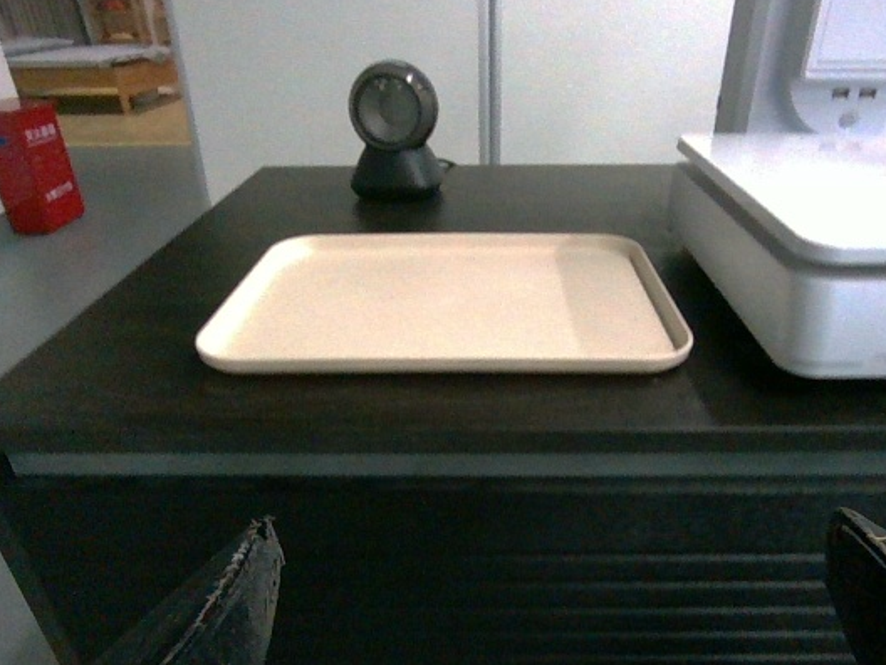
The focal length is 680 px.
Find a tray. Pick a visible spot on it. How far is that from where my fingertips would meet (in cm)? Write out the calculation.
Where the fingertips would meet: at (546, 541), depth: about 10.0 cm
Tray: at (363, 301), depth: about 48.9 cm
Ahead = object depth - fingertip depth = 48.9 - 10.0 = 38.9 cm
Right of the fingertips: about -9.8 cm
Down from the fingertips: about -8.5 cm
Distance = sqrt(ahead^2 + right^2 + down^2) = sqrt(38.9^2 + (-9.8)^2 + (-8.5)^2) = 41.0 cm
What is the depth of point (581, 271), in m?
0.53
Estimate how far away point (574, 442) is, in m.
0.35
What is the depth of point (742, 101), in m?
0.64
